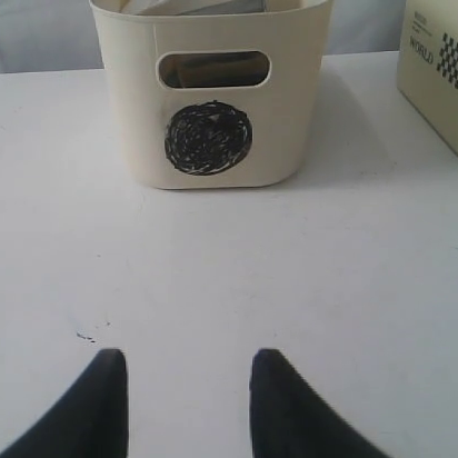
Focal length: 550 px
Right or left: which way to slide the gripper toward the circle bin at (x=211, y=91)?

Right

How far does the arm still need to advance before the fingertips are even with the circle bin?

304 millimetres

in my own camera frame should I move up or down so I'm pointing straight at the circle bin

Up

